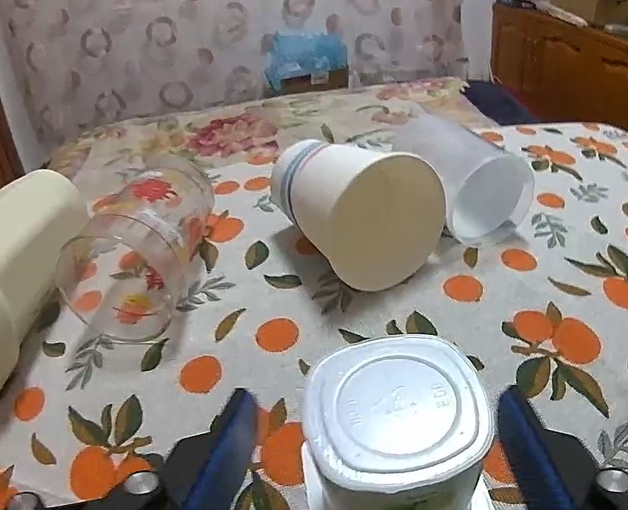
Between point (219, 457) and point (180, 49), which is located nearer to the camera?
point (219, 457)

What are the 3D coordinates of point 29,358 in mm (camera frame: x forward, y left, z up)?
(215, 170, -56)

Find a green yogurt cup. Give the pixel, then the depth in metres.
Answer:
(400, 447), 0.093 metres

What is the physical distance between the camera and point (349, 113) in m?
1.223

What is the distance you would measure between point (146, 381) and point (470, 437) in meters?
0.157

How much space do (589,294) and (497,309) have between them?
0.186 ft

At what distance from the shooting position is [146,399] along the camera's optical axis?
18.7cm

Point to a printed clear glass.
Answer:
(136,254)

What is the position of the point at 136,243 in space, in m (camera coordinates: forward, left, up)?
(0.189, 0.081, 0.006)

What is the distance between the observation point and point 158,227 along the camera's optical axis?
0.205 metres

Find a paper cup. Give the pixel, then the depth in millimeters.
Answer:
[366, 218], 201 millimeters

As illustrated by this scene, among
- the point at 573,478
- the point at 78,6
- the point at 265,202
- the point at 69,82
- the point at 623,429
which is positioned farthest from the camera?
the point at 69,82

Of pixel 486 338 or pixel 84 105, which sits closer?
pixel 486 338

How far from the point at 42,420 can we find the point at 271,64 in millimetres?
2019

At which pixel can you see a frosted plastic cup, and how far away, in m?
(474, 189), 0.232 m

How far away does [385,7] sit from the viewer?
1.863 m

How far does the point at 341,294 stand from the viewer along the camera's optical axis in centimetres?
22.7

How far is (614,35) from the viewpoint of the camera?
1.213m

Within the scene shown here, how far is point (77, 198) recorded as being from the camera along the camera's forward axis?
0.864 ft

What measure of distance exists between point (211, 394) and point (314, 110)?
3.927 ft

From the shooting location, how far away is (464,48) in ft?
6.647
